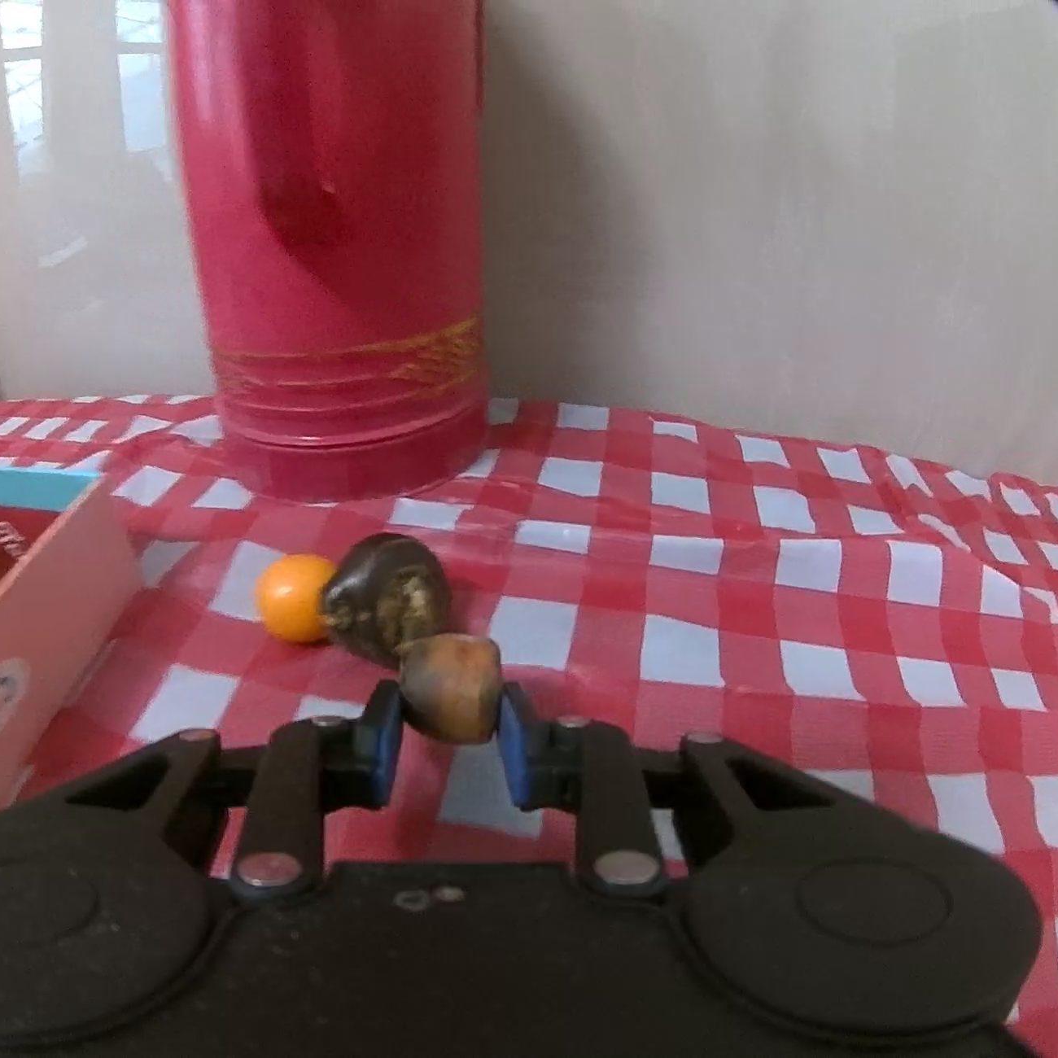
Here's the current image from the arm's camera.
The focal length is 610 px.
[request] Pick the item nearer the photo's left edge: the small orange @ (287, 592) or the brown fruit @ (450, 681)?
[reply] the small orange
[request] After a vertical flip (top swapped with bottom), which half of the image would the small orange @ (287, 592) be in, left or right?
[reply] left
[request] If a cord tied at the lens exactly reached the dark fruit @ (386, 596), would it be too short for the brown fruit @ (450, 681)?
[reply] no
